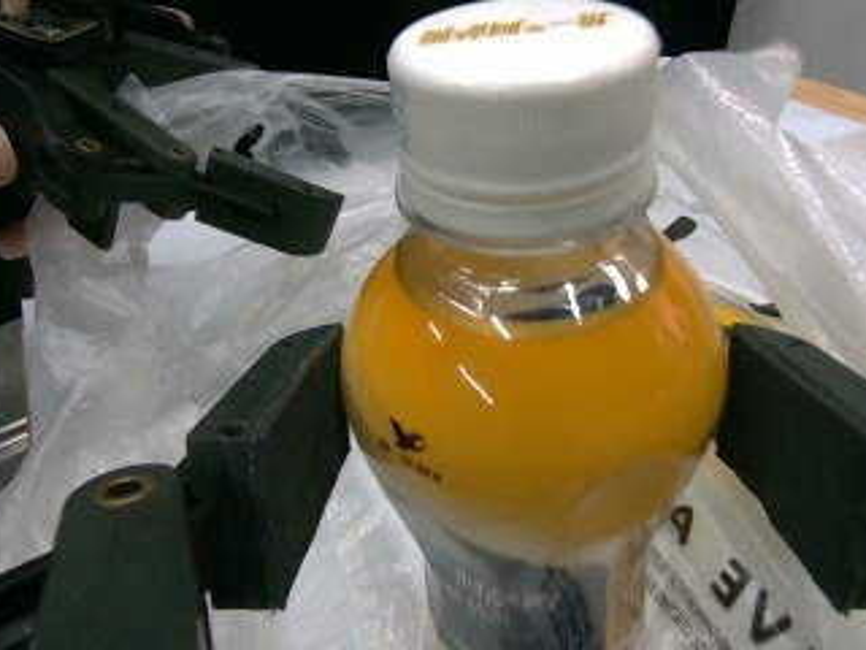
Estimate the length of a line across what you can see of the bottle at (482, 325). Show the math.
Physical span ~ 5.1 cm
Opposite edges: (347, 325), (721, 325)
Apparent span = 721 - 347 = 374 px
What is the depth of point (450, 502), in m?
0.072
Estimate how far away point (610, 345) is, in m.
0.068
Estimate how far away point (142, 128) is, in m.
0.158
